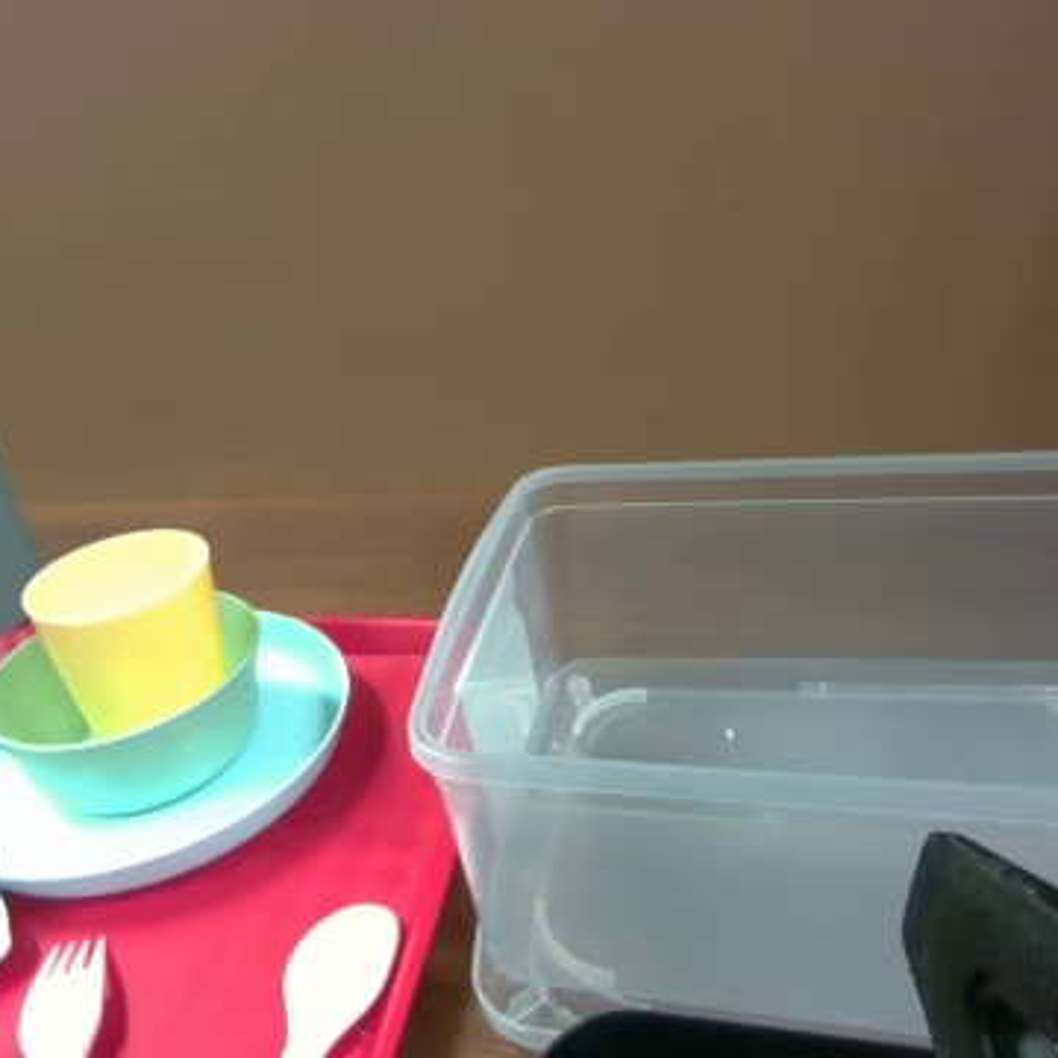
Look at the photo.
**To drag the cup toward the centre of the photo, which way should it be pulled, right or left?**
right

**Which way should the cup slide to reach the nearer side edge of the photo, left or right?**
left

